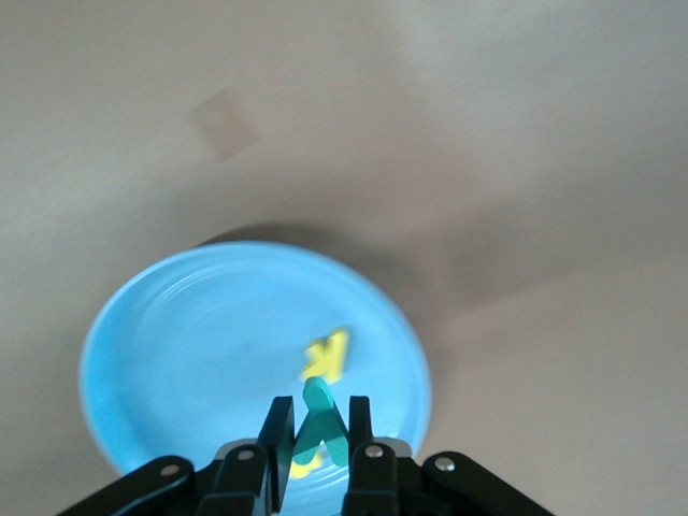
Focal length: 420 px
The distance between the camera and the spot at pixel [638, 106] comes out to 21.1 centimetres.
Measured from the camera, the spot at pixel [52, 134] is 21.4 centimetres away.
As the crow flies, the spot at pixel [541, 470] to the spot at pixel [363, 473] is 23.6 centimetres.
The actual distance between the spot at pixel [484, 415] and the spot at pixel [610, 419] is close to 8.4 centimetres.
